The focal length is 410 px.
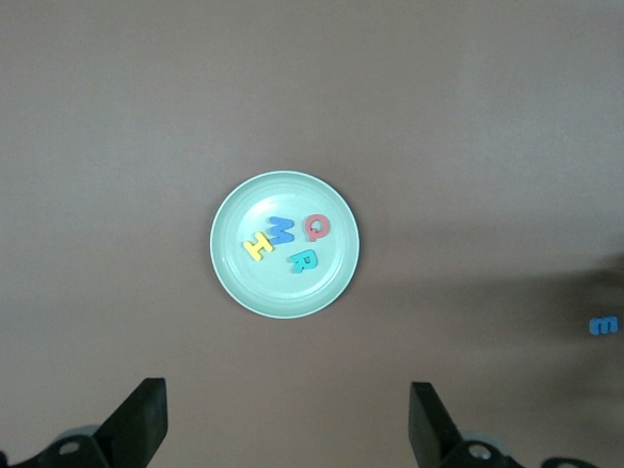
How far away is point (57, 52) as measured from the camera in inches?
21.74

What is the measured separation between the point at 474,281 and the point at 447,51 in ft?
1.05

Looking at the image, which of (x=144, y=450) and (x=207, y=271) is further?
(x=207, y=271)

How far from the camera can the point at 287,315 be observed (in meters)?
0.57

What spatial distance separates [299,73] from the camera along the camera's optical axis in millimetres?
558

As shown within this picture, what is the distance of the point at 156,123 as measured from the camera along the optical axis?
562mm

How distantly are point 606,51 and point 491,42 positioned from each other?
0.519ft

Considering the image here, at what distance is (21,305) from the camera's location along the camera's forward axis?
0.58 metres

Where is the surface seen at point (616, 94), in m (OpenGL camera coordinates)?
(0.417, 0.192, -0.565)

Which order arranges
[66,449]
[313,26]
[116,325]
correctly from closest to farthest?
[66,449]
[313,26]
[116,325]

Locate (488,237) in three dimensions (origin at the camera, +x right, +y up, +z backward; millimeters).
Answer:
(249, -5, -581)

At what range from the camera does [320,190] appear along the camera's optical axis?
0.56 meters

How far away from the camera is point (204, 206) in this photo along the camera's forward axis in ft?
1.88

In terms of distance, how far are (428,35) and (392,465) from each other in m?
0.62

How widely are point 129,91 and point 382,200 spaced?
372 mm

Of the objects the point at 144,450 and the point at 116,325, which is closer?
the point at 144,450

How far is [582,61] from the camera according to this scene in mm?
560

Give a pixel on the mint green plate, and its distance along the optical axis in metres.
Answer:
[248,285], 0.574 metres
